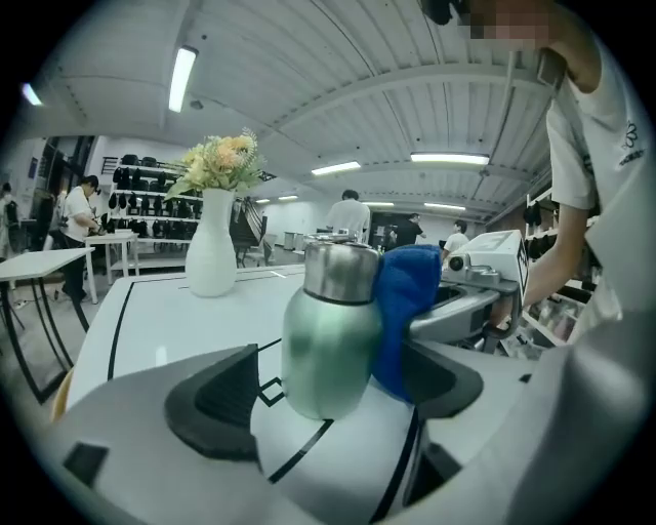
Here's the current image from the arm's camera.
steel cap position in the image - [341, 272]
